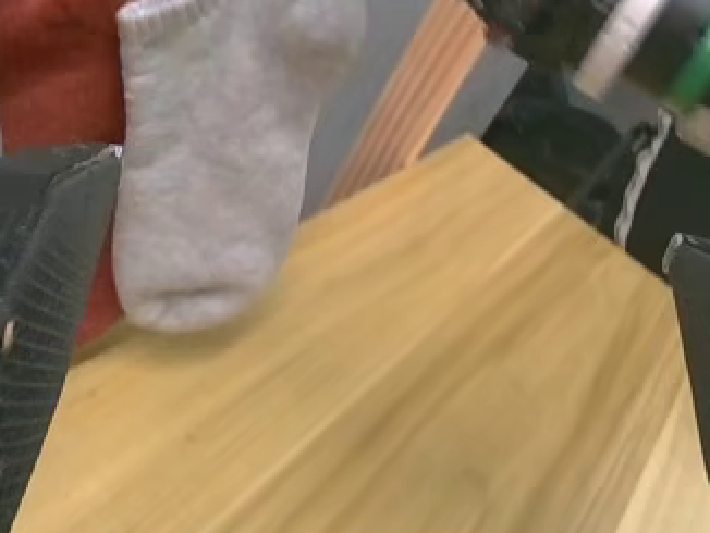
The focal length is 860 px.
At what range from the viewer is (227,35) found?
27.9 centimetres

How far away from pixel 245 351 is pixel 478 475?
0.125 m

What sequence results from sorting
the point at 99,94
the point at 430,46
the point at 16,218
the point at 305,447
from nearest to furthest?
the point at 16,218
the point at 99,94
the point at 305,447
the point at 430,46

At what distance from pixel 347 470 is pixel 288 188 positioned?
131 mm

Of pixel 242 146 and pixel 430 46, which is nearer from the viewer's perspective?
pixel 242 146

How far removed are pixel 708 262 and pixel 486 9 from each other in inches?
6.92

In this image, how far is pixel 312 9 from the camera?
0.926 ft

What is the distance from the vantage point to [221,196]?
329 mm

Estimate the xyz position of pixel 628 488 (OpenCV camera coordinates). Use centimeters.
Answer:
(13.0, 10.5, 42.1)

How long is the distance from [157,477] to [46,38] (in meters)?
0.185

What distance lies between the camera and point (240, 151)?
0.317m

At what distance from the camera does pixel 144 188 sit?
311mm

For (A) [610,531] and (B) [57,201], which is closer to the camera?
(B) [57,201]

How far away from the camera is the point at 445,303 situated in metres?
0.493

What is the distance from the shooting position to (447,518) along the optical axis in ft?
1.255

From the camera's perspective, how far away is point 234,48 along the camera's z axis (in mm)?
284

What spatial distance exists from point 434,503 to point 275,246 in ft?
0.435

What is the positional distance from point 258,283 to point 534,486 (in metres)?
0.160

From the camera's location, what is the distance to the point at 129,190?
31.0 cm

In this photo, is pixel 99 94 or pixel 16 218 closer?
pixel 16 218

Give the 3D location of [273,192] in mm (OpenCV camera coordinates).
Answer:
(-33, -30, 342)

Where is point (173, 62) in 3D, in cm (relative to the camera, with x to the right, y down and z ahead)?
(-6.1, -6.8, 27.9)

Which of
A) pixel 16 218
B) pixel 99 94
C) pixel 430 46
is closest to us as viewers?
pixel 16 218
